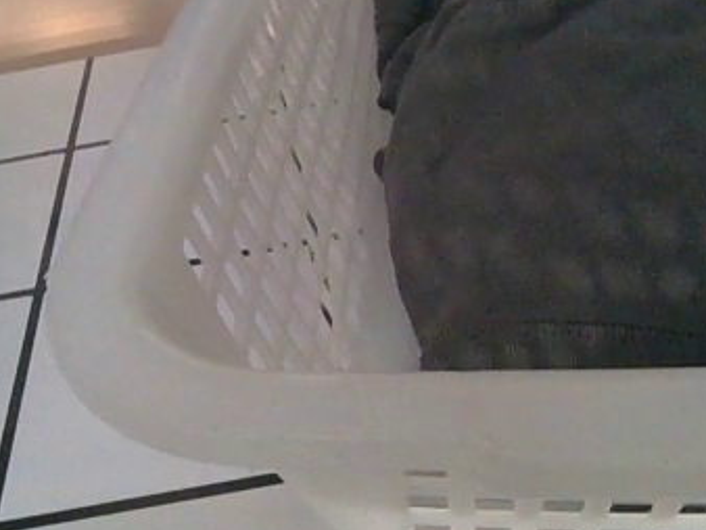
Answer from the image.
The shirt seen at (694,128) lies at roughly 20.6 cm from the camera.
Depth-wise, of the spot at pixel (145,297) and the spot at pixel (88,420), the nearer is the spot at pixel (145,297).
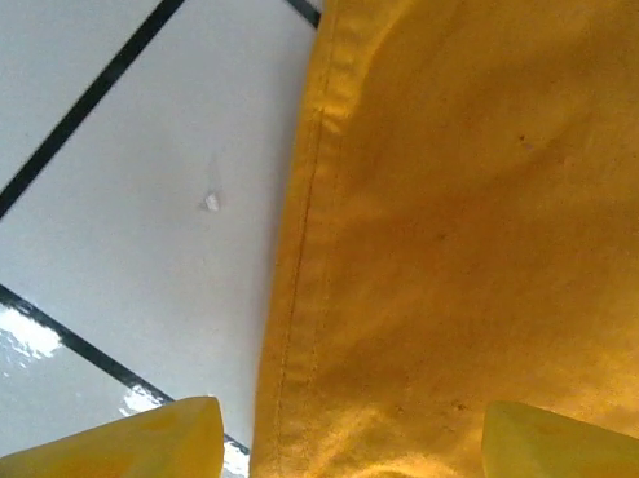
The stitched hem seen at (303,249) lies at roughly 13.1 cm from the camera.
